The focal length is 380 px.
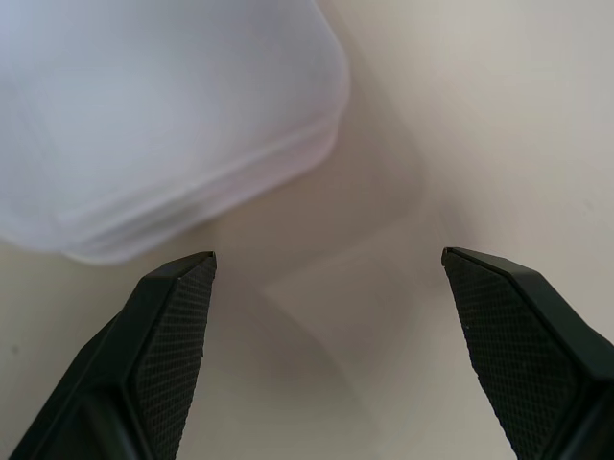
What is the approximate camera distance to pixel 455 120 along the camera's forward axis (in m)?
0.12

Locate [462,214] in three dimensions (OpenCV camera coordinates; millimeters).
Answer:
(49, -5, 115)

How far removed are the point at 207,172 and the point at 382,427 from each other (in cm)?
7.9

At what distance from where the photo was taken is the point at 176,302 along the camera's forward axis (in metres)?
0.07

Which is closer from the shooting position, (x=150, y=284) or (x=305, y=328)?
(x=150, y=284)

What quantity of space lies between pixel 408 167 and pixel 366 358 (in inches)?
2.27

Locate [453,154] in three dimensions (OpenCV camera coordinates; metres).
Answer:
(0.048, -0.024, 0.119)

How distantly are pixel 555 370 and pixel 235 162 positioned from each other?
0.08 m

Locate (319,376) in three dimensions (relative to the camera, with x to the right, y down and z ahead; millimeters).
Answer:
(5, 38, 98)

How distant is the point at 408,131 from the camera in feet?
0.39

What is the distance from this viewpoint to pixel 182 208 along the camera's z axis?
0.10 m

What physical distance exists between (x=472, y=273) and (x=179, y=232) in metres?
0.07

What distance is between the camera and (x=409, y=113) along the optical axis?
12.0 cm

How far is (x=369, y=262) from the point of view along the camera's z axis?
0.11m

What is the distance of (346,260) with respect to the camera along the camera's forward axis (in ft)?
0.35

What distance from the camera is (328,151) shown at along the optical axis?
11.1cm

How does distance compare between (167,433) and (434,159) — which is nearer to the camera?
(167,433)

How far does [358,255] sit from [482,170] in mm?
50

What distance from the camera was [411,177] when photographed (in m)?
0.12

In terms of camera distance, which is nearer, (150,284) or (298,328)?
(150,284)
